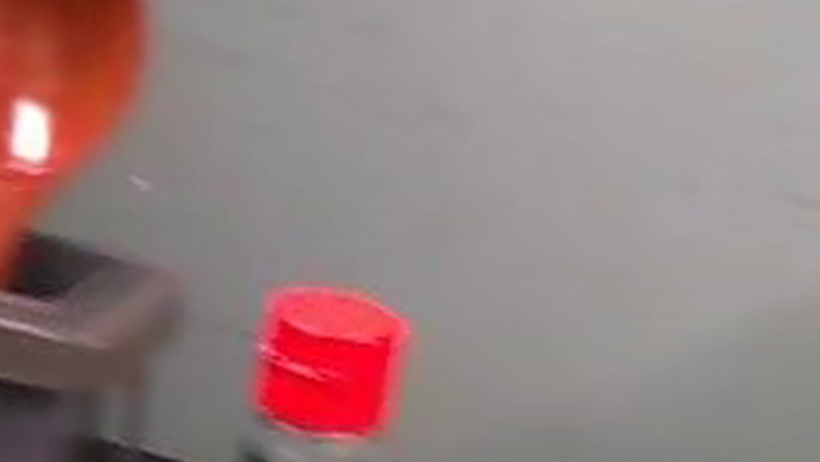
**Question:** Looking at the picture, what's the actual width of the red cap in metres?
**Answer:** My estimate is 0.028 meters.

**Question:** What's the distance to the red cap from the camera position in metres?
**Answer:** It's about 0.248 meters away.

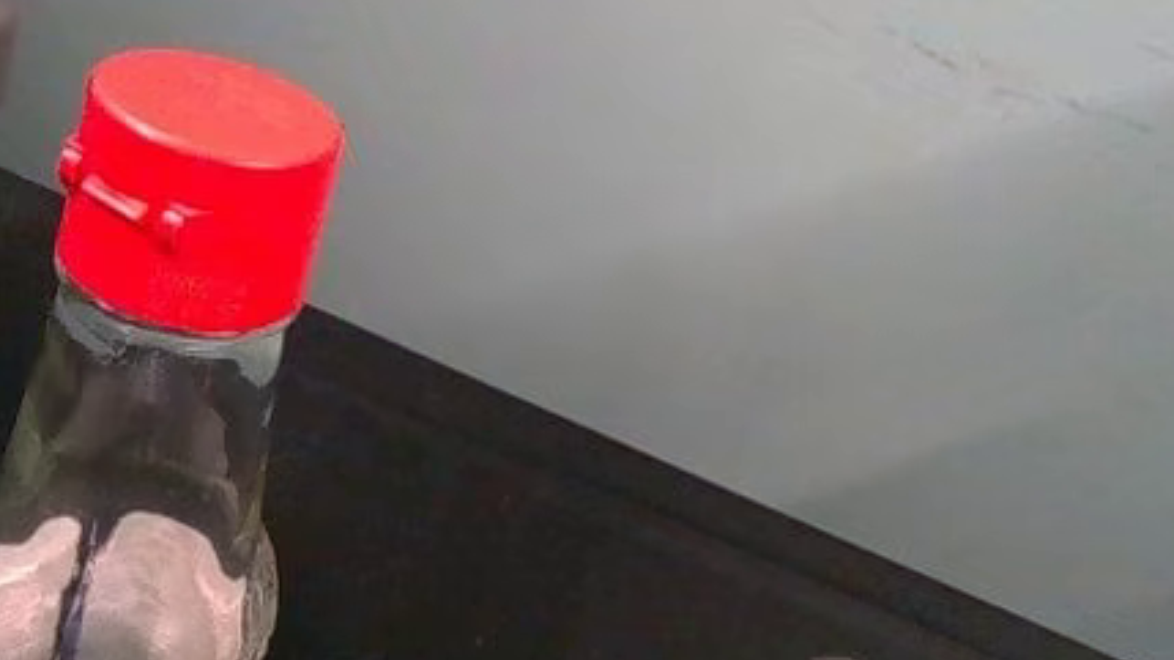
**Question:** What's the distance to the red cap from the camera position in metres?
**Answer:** It's about 0.109 meters away.

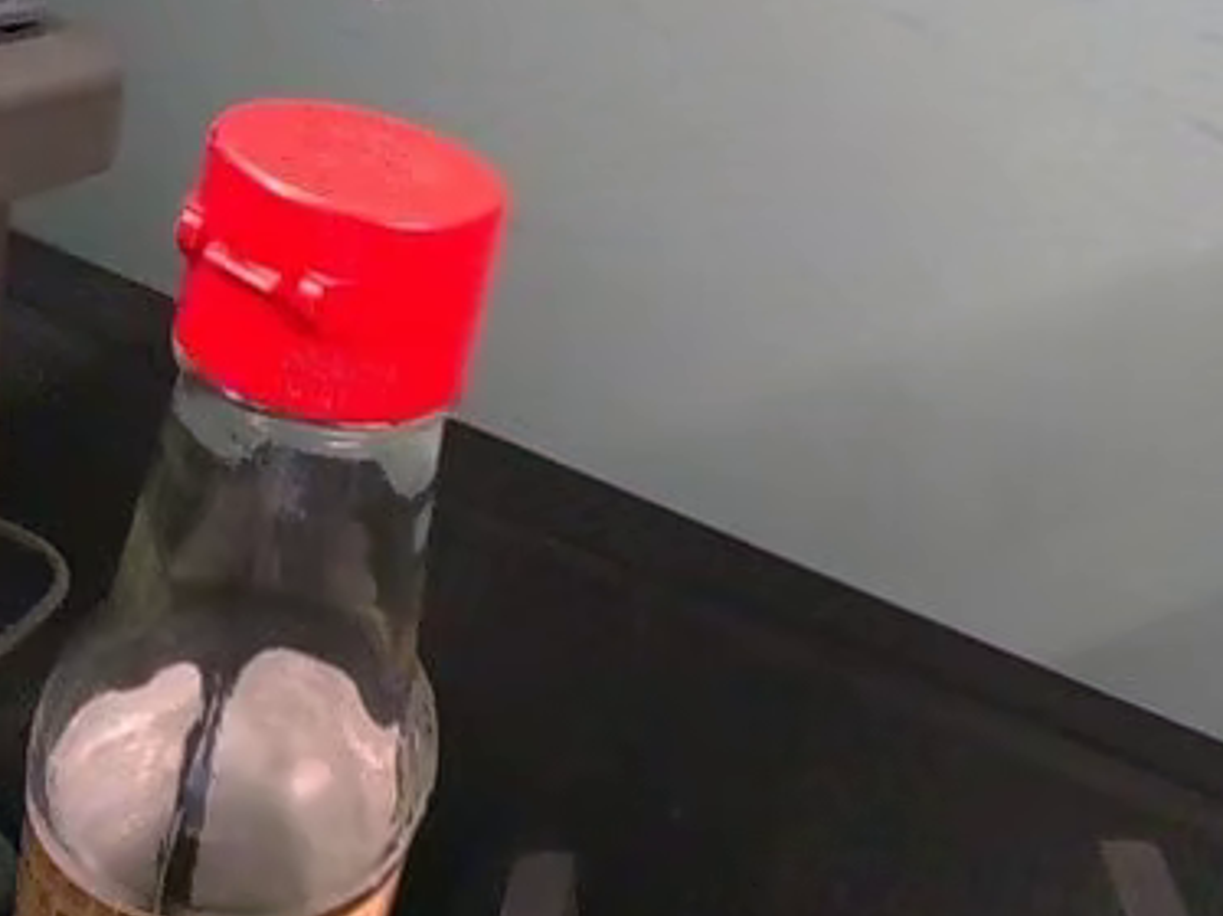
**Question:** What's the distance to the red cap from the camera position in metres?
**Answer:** It's about 0.113 meters away.

